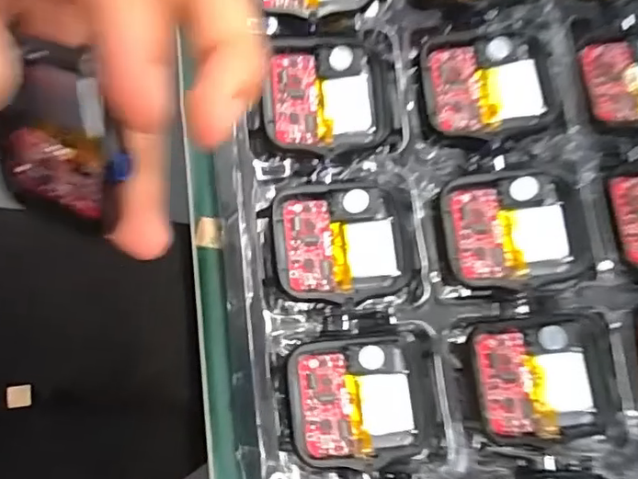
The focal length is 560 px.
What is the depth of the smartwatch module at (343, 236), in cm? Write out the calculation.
Opposite edges: (273, 243), (413, 243)
Physical size ≈ 4.4 cm
Size in the image = 413 - 273 = 140 px
Depth = focal length × physical size / size in the image = 560 × 4.4 / 140 = 17.6 cm
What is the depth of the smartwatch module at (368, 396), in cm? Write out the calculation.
Opposite edges: (289, 403), (432, 403)
Physical size ≈ 4.4 cm
Size in the image = 432 - 289 = 143 px
Depth = focal length × physical size / size in the image = 560 × 4.4 / 143 = 17.2 cm
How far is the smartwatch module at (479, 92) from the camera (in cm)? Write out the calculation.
Opposite edges: (421, 87), (550, 88)
Physical size ≈ 4.4 cm
Size in the image = √((550 - 421)² + (88 - 87)²) = 129 px
Depth = focal length × physical size / size in the image = 560 × 4.4 / 129 = 19.1 cm
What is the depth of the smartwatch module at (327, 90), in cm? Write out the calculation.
Opposite edges: (261, 100), (392, 100)
Physical size ≈ 4.3 cm
Size in the image = 392 - 261 = 131 px
Depth = focal length × physical size / size in the image = 560 × 4.3 / 131 = 18.4 cm
